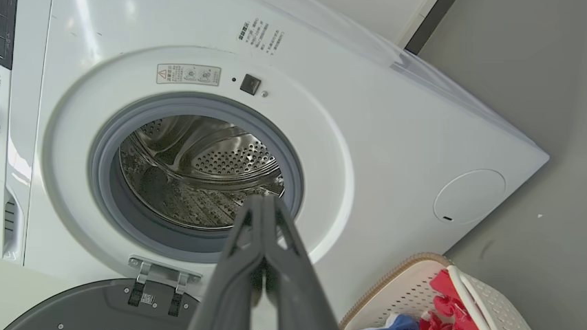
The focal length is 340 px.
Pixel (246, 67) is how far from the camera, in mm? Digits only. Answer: 434
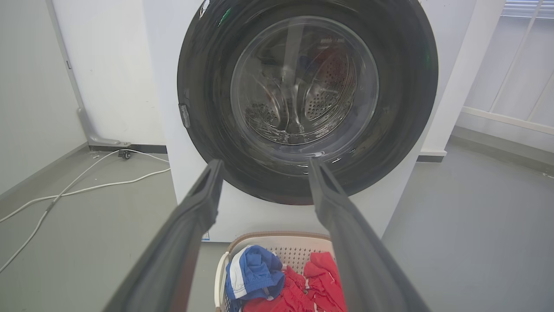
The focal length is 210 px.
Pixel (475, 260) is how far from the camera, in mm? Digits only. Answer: 660
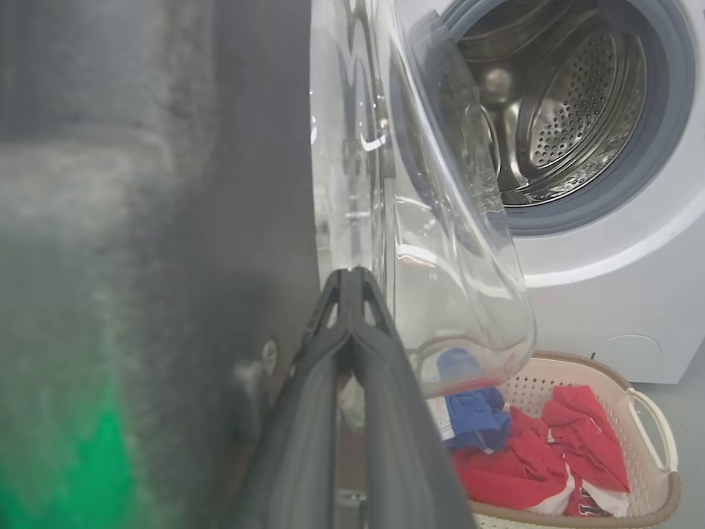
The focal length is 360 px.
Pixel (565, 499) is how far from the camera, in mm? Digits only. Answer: 427
